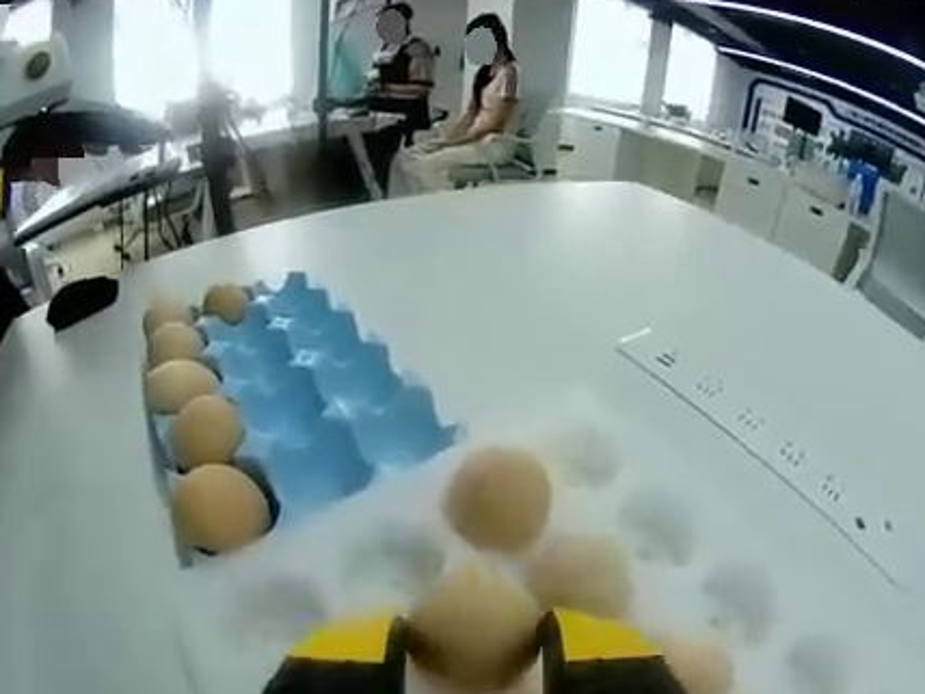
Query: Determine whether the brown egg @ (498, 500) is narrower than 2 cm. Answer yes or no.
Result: No.
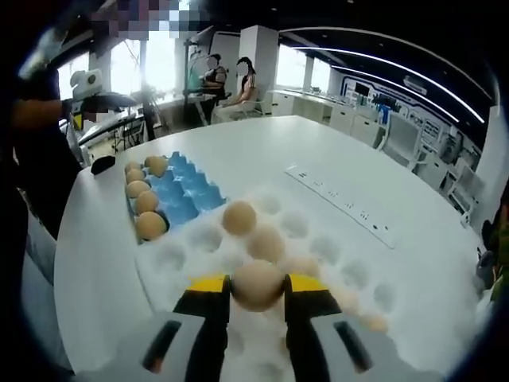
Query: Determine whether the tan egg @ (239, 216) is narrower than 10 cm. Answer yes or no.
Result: Yes.
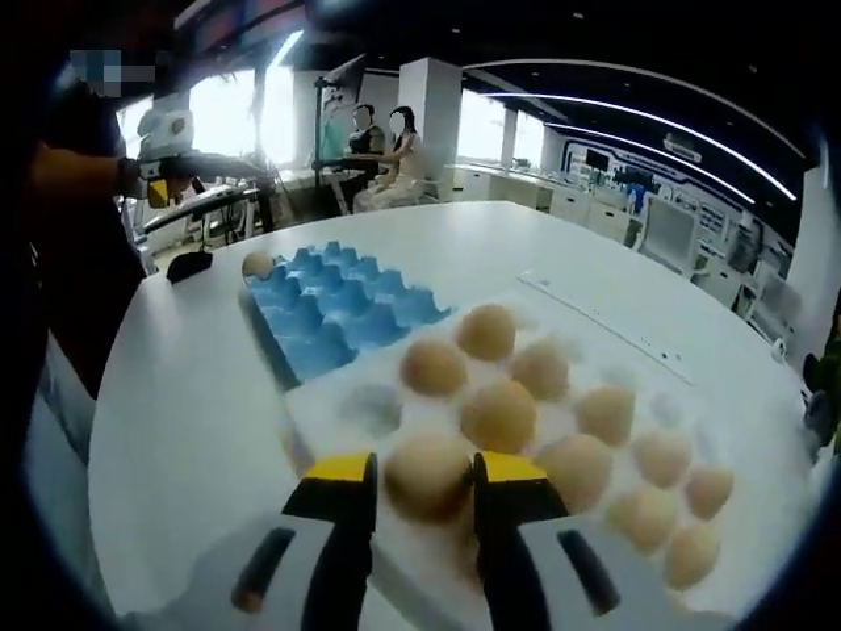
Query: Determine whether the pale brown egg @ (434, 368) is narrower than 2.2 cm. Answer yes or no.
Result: No.
